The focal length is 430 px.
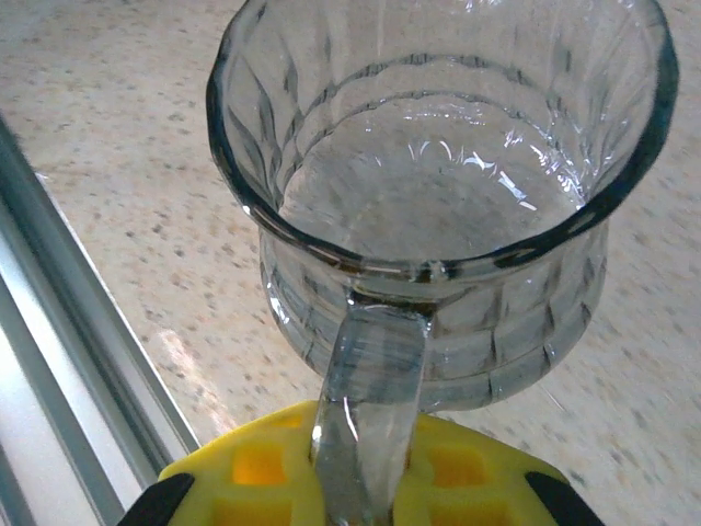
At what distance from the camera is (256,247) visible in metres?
0.18

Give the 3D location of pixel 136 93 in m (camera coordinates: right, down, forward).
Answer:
(-0.107, -0.086, 0.211)

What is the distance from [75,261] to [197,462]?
15.9cm

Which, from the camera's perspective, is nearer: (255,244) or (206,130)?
(255,244)

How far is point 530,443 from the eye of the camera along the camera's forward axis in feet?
0.47

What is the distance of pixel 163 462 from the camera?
157 millimetres

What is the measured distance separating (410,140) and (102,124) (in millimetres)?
154

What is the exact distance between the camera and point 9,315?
18.3 cm

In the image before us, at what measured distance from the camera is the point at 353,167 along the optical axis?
0.518ft

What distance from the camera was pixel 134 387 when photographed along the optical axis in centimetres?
16.7

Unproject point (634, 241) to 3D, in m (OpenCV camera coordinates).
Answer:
(0.106, -0.010, 0.159)

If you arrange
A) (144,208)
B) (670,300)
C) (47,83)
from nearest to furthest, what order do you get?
(670,300) → (144,208) → (47,83)

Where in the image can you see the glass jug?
(438, 197)

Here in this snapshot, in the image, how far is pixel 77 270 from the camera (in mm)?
186

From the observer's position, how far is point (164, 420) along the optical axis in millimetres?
161

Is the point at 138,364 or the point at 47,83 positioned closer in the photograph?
the point at 138,364

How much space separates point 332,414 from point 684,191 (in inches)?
6.70

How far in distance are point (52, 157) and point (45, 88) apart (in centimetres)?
4.4
